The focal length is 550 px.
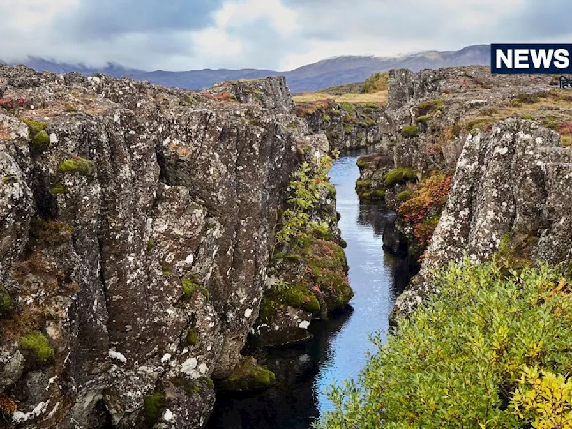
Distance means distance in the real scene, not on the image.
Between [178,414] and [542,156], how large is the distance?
120 ft

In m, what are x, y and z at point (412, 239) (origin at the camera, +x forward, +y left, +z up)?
(79.44, -17.90, -3.49)

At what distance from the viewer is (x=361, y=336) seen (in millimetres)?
58314

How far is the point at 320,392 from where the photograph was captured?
48.1 m

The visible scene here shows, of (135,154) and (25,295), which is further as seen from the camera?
(135,154)

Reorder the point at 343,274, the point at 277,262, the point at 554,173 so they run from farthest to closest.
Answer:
the point at 343,274, the point at 277,262, the point at 554,173

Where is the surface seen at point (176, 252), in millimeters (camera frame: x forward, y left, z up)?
(42990, 8624, -2988)

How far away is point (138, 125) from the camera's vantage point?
41.1 metres

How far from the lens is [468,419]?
55.6 feet

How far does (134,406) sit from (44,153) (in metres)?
18.3

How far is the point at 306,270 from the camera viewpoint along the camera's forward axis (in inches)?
2478

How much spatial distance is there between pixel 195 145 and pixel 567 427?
1429 inches

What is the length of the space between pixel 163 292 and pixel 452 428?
26412mm

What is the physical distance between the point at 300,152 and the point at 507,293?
42.2 m

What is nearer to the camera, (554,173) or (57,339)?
(57,339)

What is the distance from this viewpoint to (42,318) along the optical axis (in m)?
29.3

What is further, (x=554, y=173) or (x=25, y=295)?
(x=554, y=173)

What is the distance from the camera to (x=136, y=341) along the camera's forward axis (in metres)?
38.0

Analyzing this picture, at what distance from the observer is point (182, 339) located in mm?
40603

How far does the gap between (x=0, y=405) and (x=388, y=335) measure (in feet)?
63.3

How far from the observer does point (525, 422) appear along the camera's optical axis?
16342 millimetres

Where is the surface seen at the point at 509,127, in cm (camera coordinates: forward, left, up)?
(5211, -2050, 803)

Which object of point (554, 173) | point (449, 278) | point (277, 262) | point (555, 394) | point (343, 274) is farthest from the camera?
point (343, 274)
